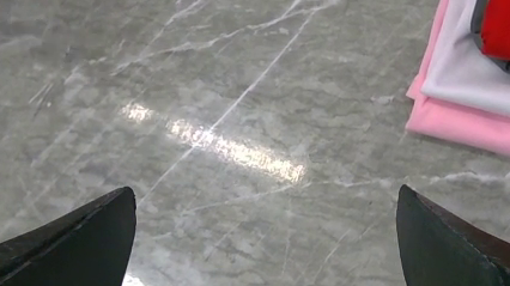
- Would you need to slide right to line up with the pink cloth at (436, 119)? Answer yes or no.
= Yes.
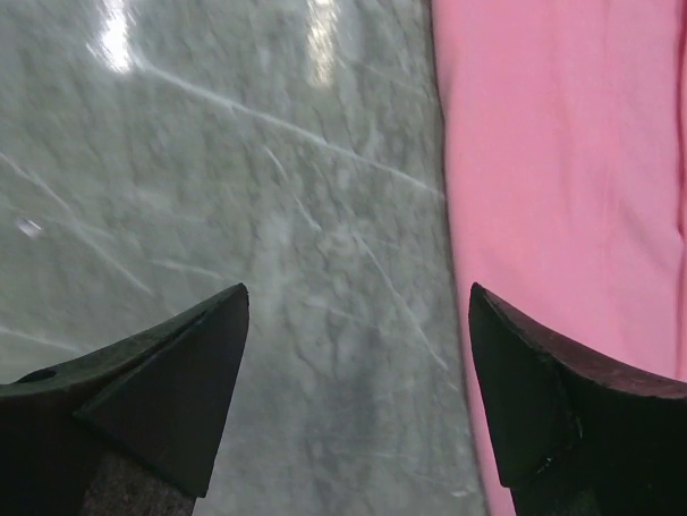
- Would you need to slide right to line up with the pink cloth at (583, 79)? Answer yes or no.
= Yes.
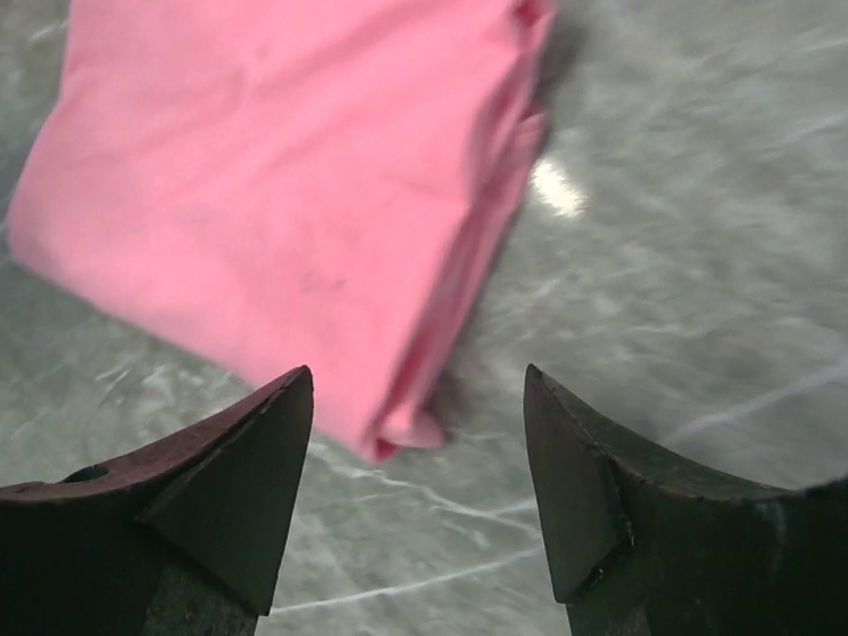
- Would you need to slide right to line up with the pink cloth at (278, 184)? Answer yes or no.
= No.
